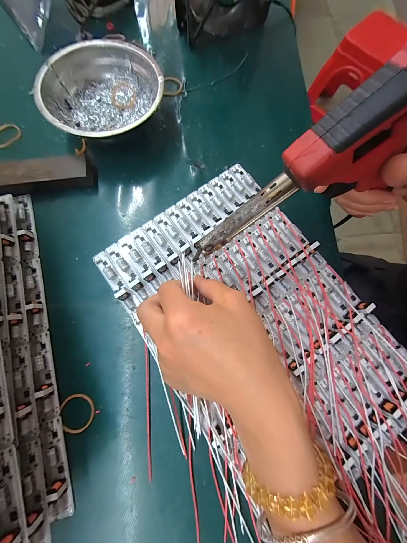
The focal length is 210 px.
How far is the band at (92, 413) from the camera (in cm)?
18.3
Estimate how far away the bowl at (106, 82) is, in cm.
23.1
